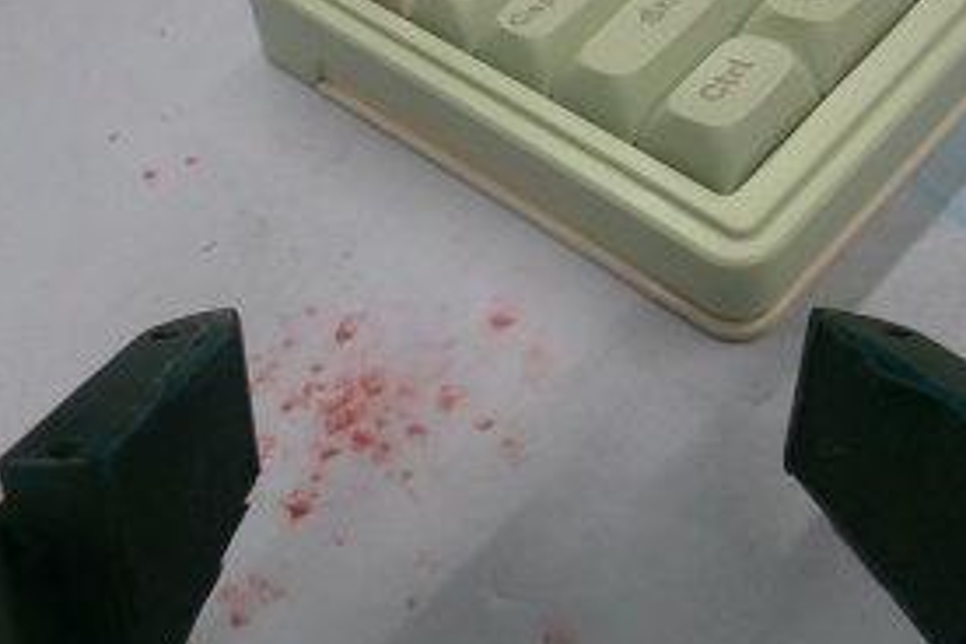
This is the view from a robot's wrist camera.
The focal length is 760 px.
Q: Where, right or left, would the ctrl key located at <743, 99> be in a top-bottom flipped copy of the picture?
A: right
Q: Would panning the wrist camera slightly left bring the ctrl key located at <743, 99> nearer the image centre?
A: no
